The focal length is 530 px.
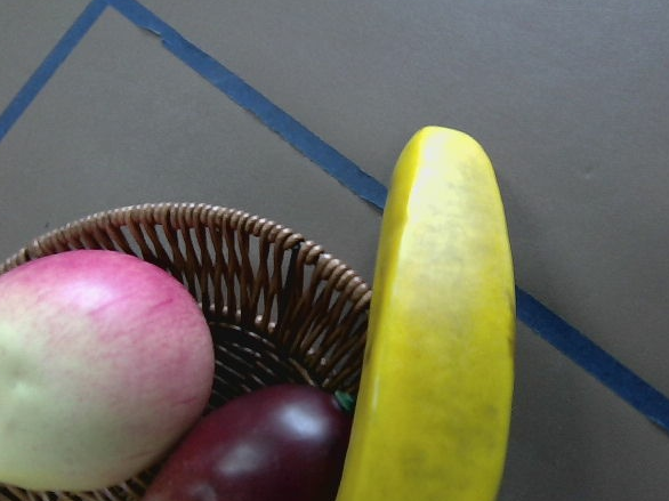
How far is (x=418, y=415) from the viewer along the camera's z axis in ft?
0.424

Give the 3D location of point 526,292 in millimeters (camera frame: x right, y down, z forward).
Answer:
(75, 17, 208)

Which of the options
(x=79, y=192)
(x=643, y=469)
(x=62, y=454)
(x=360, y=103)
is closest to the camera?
(x=62, y=454)

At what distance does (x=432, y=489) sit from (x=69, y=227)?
16.3 centimetres

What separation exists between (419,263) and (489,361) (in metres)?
0.031

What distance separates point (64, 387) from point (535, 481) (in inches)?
6.50

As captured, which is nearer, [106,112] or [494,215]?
[494,215]

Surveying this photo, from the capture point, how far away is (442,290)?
0.140 m

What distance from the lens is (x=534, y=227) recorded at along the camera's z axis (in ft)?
0.693

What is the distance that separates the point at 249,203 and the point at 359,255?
0.183ft

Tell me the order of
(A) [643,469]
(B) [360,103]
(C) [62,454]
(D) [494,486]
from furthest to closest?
(B) [360,103]
(A) [643,469]
(C) [62,454]
(D) [494,486]

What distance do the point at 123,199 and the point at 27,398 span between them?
0.125 metres

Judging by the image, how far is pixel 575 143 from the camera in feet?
0.700

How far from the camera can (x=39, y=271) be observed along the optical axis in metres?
0.163

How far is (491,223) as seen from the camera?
15.9cm

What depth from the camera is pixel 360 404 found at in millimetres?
139

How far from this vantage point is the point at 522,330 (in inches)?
8.11

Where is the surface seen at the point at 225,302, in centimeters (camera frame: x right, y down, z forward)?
(-4.5, 2.2, 21.8)

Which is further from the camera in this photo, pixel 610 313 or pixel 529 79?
pixel 529 79

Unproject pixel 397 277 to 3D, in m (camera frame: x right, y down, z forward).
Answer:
(0.017, 0.007, 0.143)

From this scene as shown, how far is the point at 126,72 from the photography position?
0.264 m

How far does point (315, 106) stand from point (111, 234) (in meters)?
0.104

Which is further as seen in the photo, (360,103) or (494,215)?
(360,103)
